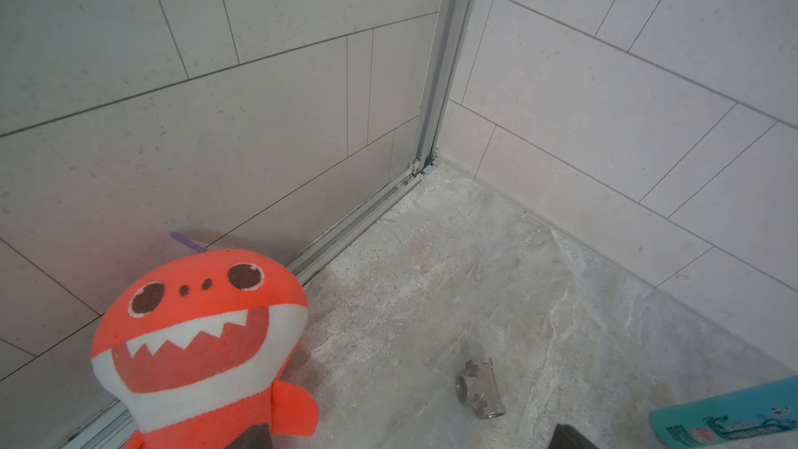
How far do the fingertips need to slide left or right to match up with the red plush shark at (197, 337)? Left: 12 centimeters
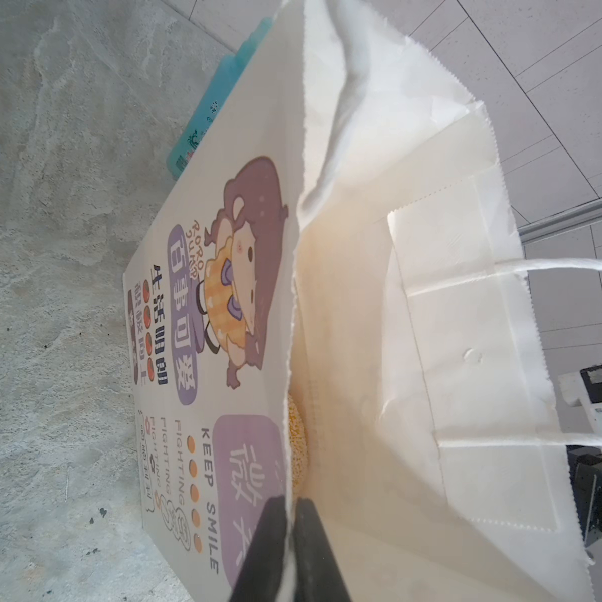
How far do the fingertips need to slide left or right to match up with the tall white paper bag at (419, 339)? Right: 9 centimeters
